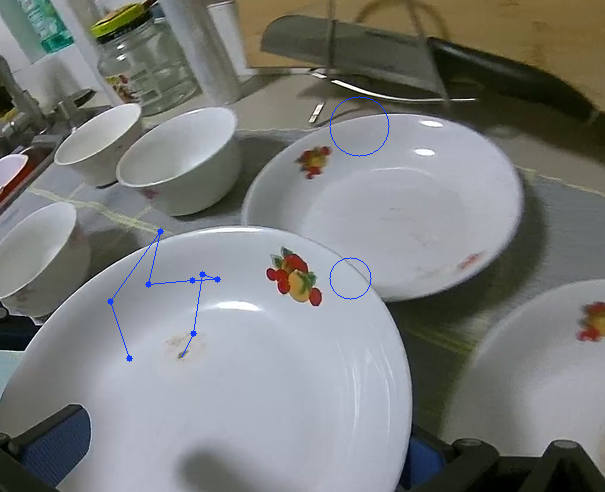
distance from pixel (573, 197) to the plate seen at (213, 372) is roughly 27.0 cm
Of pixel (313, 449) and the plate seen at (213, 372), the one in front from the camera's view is pixel (313, 449).
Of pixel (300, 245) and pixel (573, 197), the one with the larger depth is pixel (573, 197).
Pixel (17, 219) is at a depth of 47.1 cm.
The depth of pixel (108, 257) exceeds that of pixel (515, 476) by 28.3 cm.
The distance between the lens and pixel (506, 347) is 18.7 cm.
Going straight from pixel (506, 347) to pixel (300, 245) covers 10.8 cm.
